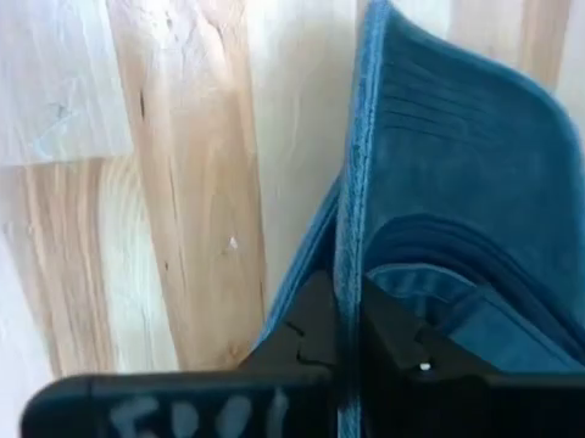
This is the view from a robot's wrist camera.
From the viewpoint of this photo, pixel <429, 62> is 16.8 centimeters away.
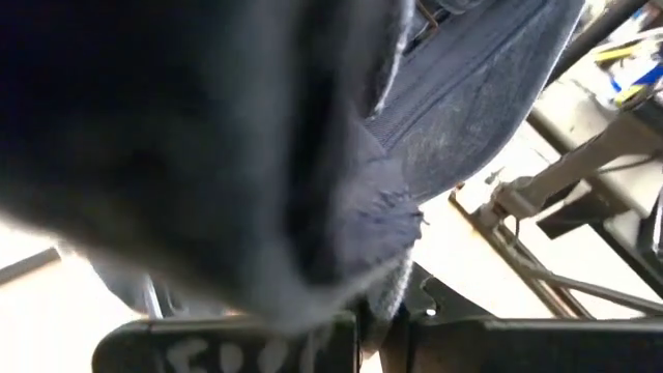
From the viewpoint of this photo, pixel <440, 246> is 77.7 centimeters away.
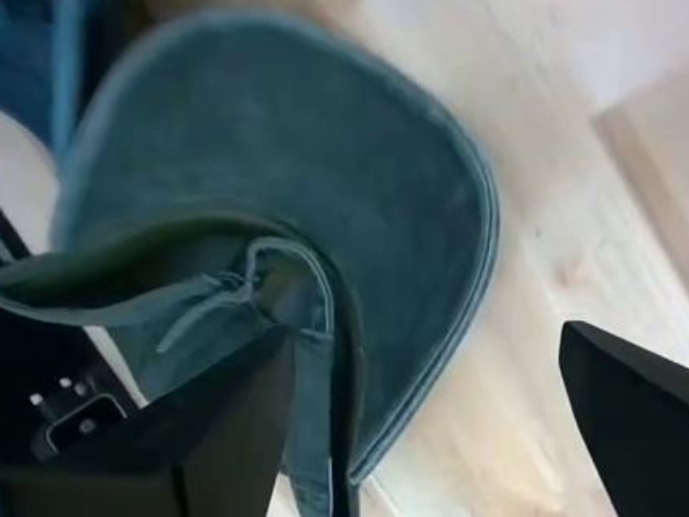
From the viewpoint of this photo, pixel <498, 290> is 21.3 centimeters away.
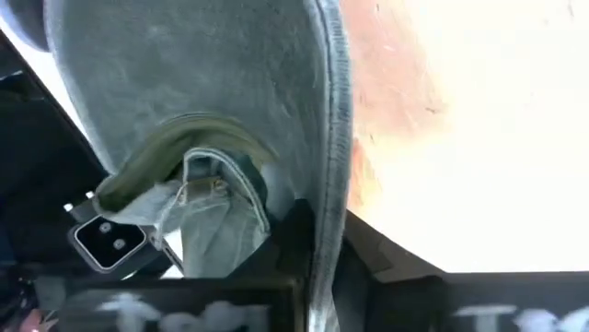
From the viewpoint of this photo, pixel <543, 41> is 8.9 centimeters away.
